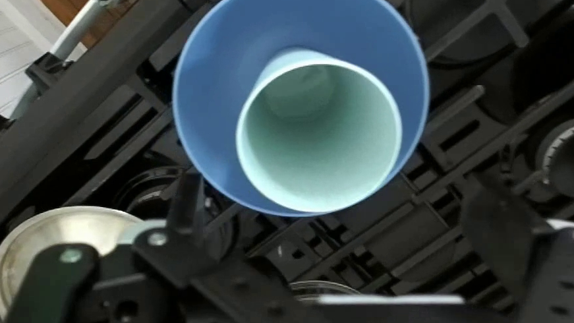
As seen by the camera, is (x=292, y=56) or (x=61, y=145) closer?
(x=292, y=56)

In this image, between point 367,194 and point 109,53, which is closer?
point 367,194

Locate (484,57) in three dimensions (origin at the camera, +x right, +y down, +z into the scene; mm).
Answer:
(171, -91, 435)

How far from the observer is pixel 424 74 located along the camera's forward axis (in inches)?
12.76

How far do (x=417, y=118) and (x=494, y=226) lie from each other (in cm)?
20.1

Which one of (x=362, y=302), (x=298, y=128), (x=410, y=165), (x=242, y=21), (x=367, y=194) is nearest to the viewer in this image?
(x=362, y=302)

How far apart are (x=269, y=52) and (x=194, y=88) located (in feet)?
0.241

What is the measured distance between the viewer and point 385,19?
0.314 metres

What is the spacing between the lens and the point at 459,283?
541 millimetres

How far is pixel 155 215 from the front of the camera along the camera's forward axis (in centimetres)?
44.2

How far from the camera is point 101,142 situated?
1.436 feet

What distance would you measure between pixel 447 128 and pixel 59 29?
1.130m

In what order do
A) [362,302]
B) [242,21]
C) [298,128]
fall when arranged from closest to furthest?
1. [362,302]
2. [242,21]
3. [298,128]

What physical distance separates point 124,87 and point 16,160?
116 millimetres

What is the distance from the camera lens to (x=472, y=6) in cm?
41.3

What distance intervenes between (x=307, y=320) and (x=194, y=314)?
0.082 feet

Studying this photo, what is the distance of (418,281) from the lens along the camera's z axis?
1.778 feet

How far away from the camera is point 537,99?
1.494ft

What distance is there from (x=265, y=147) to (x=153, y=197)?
0.583 ft

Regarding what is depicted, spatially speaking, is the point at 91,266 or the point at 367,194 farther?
the point at 367,194

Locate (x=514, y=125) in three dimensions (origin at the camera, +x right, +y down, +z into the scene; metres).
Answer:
(0.197, -0.032, 0.440)

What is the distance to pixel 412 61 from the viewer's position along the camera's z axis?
12.86 inches

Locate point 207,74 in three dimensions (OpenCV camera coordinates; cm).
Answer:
(-5.9, -6.4, 34.8)
